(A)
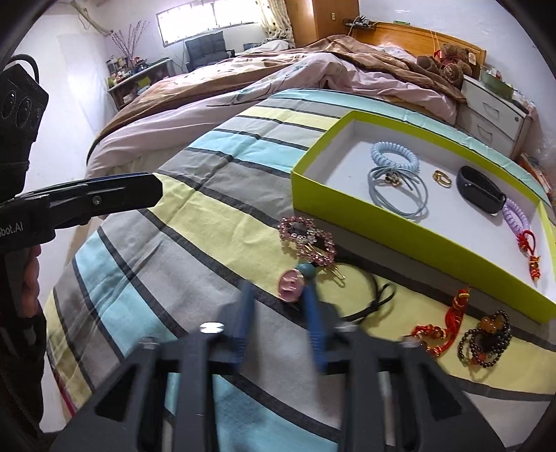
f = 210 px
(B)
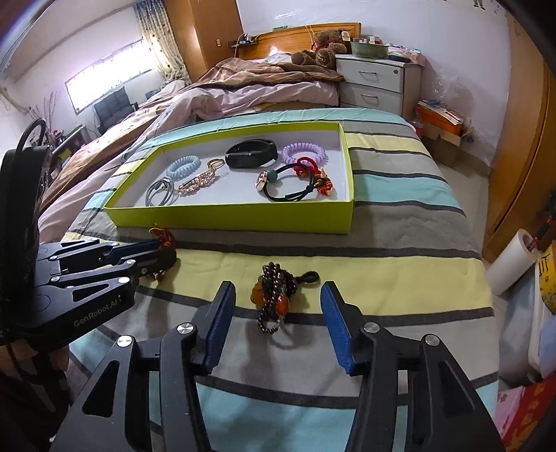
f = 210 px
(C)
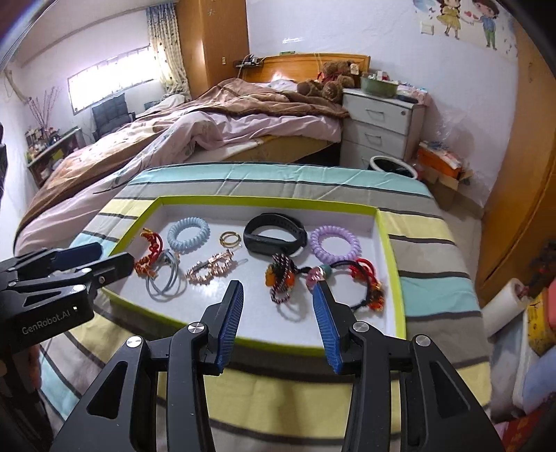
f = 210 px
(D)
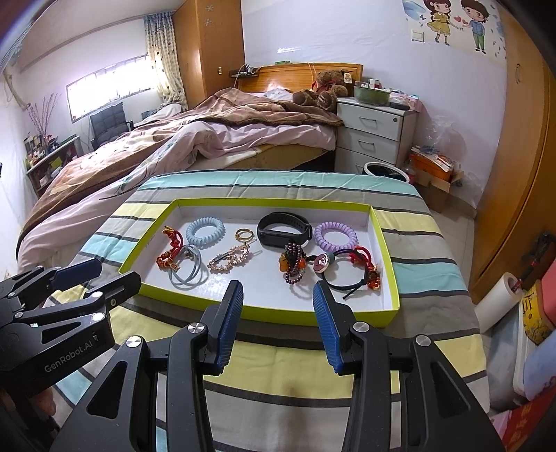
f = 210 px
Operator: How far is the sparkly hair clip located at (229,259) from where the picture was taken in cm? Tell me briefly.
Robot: Around 23.9 cm.
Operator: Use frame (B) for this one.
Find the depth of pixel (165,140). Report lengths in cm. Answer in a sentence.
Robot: I'd estimate 40.3 cm.
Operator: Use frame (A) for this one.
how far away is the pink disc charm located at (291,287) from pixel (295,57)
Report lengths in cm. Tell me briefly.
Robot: 159.3 cm or so.
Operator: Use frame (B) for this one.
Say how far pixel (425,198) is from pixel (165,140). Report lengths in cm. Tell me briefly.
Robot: About 49.1 cm apart.
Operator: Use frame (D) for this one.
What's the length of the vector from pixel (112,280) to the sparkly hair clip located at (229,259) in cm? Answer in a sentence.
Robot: That's roughly 13.8 cm.
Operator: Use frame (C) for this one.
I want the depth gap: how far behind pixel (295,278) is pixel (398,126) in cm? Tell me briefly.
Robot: Approximately 63.9 cm.
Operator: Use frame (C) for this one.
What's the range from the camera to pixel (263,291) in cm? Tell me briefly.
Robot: Estimated at 18.6 cm.
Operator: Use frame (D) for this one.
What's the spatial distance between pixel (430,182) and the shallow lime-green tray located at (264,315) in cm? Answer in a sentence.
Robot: It comes to 133.8 cm.
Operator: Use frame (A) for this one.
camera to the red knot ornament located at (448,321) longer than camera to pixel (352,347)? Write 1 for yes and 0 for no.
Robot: 1
